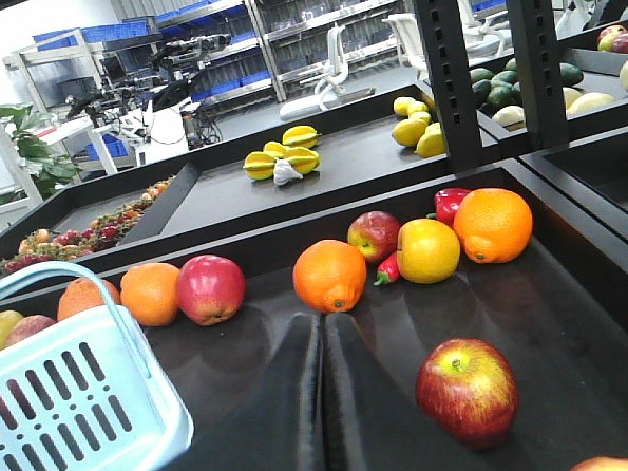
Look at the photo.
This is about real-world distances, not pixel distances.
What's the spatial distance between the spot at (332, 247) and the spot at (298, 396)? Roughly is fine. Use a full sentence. The distance of the spot at (332, 247) from the spot at (298, 396) is about 58 centimetres.
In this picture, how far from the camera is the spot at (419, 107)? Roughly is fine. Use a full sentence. The z-distance from the camera to the spot at (419, 107) is 134 centimetres.
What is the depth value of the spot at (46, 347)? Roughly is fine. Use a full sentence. The spot at (46, 347) appears at a camera distance of 51 centimetres.
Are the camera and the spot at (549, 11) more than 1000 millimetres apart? No.
